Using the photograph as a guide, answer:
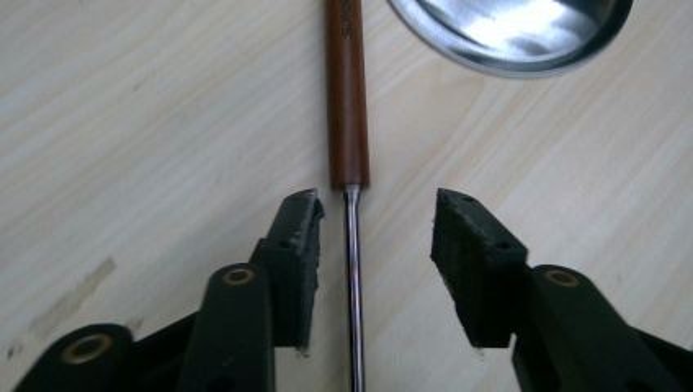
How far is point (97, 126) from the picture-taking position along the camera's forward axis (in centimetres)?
15.7

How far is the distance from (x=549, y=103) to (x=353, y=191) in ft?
0.368

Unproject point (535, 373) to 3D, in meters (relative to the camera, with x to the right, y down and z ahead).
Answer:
(0.035, 0.033, 0.065)

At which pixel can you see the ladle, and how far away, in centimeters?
(347, 98), 15.8 centimeters

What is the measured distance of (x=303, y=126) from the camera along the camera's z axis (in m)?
0.165

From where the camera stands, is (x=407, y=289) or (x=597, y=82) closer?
(x=407, y=289)

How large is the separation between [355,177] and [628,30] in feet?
0.566

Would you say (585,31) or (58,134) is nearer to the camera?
(58,134)

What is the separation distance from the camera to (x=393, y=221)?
16.1 centimetres

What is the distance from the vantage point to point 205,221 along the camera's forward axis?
0.153 metres

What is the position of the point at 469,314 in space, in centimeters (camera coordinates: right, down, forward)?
(2.8, 2.7, 8.1)

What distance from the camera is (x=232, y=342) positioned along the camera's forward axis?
0.054m

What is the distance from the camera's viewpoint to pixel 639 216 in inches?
6.76

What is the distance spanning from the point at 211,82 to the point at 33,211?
9.3 centimetres

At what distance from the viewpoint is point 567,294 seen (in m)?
0.064

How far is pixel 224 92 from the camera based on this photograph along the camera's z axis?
165mm

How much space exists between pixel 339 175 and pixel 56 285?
12.4cm
